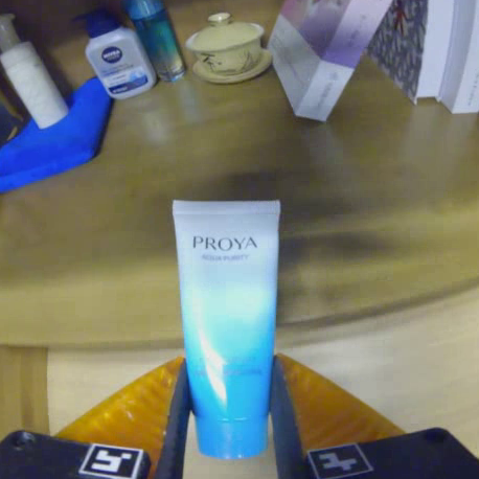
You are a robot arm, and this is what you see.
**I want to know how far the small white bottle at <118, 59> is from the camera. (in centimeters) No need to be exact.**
It's about 31 cm away.

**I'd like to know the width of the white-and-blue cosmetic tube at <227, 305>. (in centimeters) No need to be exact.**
I'd estimate 4 cm.

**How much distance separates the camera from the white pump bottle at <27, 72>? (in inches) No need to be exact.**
The white pump bottle at <27, 72> sits about 11 in away.

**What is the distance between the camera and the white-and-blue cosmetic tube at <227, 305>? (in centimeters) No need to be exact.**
Estimated at 12 cm.

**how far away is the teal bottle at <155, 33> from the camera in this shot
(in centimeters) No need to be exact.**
31 cm from the camera.

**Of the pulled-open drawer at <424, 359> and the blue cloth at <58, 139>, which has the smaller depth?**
That would be the pulled-open drawer.

